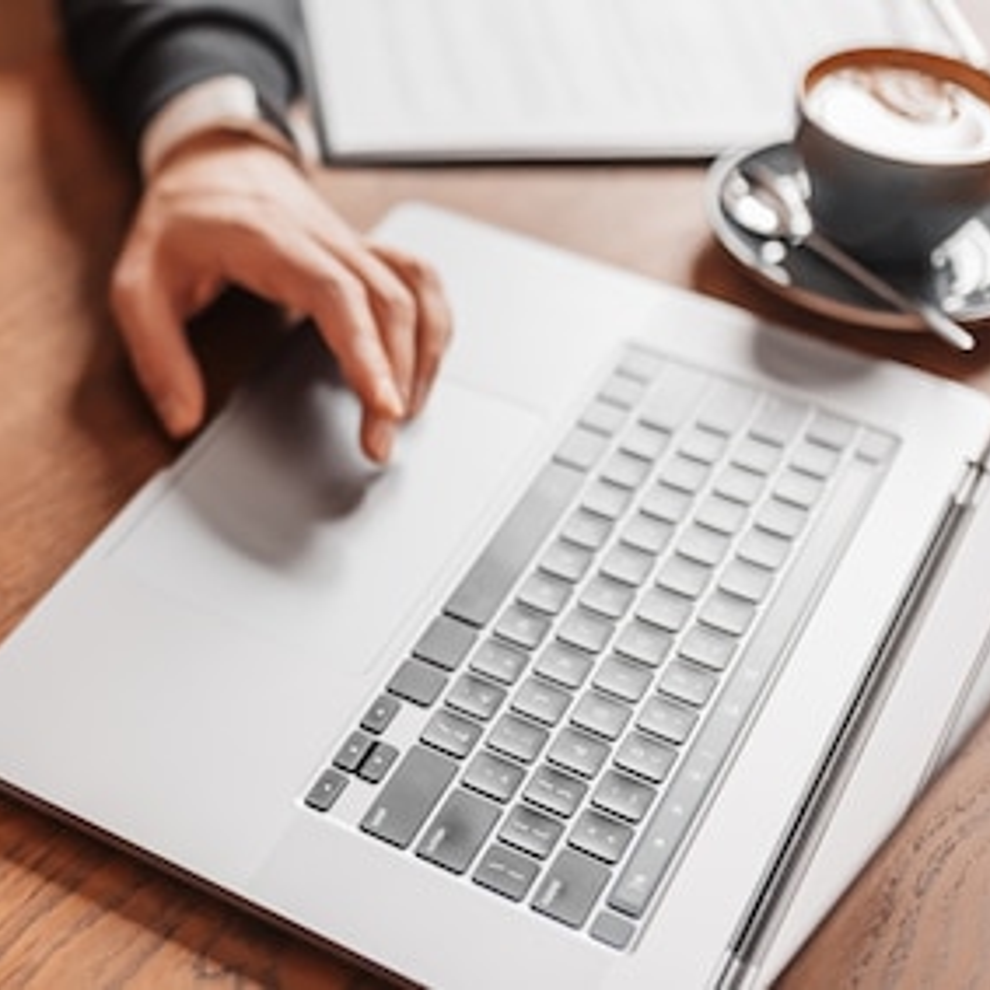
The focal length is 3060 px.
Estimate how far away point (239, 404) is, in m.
1.241
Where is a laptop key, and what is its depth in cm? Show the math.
Position in the image: (512, 547)
Opposite edges: (460, 617), (568, 470)
Size in the image = √((568 - 460)² + (617 - 470)²) = 182 px
Actual size ≈ 7.0 cm
Distance = focal length · actual size / size in the image = 3060 · 7.0 / 182 = 117.7 cm
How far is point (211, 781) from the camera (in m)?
1.077
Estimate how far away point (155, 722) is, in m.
1.100
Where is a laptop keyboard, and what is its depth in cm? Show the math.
Position in the image: (606, 645)
Opposite edges: (446, 869), (788, 400)
Size in the image = √((788 - 446)² + (869 - 400)²) = 580 px
Actual size ≈ 21.3 cm
Distance = focal length · actual size / size in the image = 3060 · 21.3 / 580 = 112.4 cm
